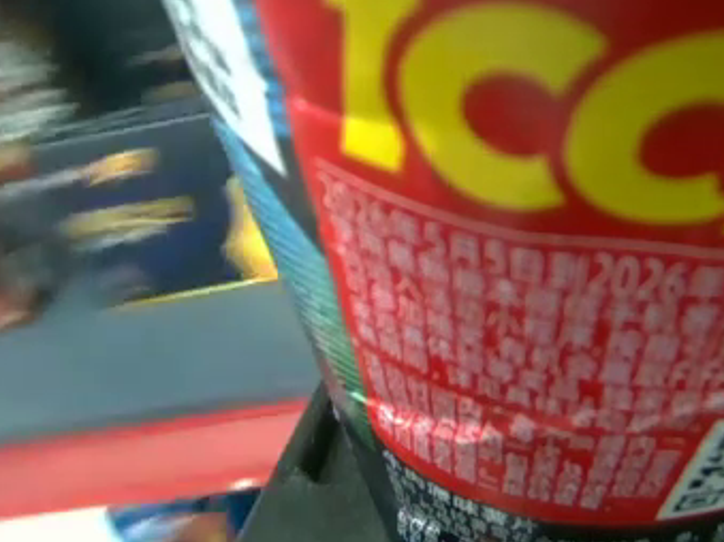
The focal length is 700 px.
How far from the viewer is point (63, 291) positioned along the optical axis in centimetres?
43.2

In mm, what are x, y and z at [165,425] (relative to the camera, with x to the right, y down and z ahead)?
(-92, 75, 352)

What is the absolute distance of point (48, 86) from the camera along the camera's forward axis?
0.37 meters

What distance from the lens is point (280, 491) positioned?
0.286 ft

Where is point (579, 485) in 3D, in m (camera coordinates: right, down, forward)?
(0.019, 0.019, 0.058)

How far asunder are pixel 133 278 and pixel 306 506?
0.34 meters

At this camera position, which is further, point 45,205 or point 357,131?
point 45,205

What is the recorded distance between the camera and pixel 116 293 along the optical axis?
1.358 ft

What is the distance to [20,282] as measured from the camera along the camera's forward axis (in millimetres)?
417

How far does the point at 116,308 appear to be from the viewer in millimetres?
409

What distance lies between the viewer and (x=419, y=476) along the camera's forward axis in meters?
0.07

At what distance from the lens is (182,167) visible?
1.220 ft

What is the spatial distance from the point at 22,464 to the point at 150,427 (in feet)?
0.22

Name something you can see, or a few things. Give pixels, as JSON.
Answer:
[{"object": "red container", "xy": [656, 214]}]

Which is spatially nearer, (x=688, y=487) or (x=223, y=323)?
(x=688, y=487)

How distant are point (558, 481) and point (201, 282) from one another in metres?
0.36

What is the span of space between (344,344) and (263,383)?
0.30 metres
